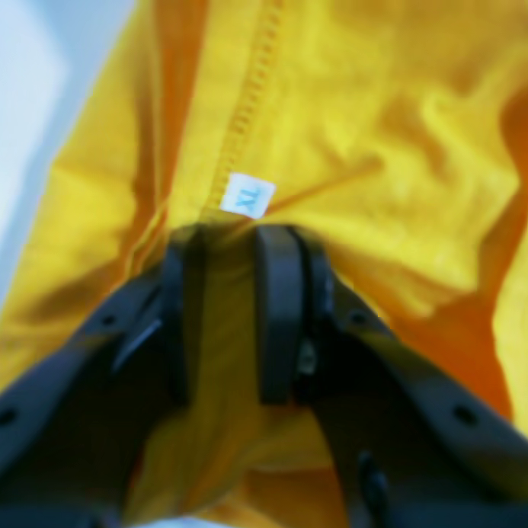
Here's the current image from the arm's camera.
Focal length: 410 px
Question: Width across the small white size tag, please. Measure in cm.
Answer: 1.2 cm

Question: Estimate how far the T-shirt located at (368, 137) lies from the small white size tag located at (248, 195) in the physical scene. Measure in cm.
Answer: 4.0 cm

